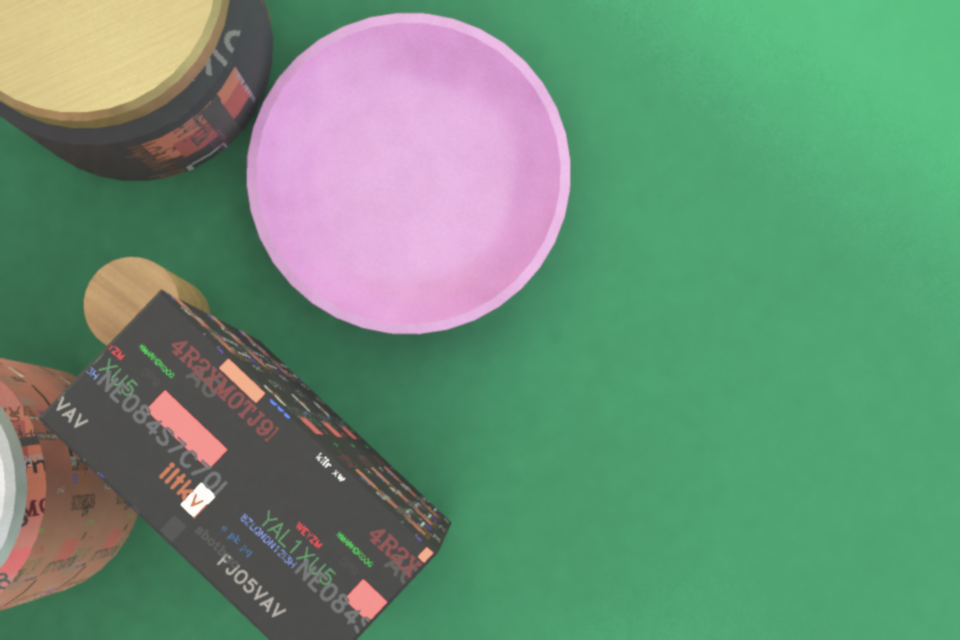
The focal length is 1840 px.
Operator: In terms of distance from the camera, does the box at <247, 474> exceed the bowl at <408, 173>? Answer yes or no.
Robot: no
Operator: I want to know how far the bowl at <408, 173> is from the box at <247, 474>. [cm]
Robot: 20
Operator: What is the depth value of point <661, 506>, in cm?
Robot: 58
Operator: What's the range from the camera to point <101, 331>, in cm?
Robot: 52
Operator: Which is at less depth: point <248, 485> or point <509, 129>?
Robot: point <248, 485>
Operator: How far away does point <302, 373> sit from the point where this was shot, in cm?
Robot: 58
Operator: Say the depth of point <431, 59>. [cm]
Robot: 58
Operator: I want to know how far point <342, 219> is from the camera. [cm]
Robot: 58
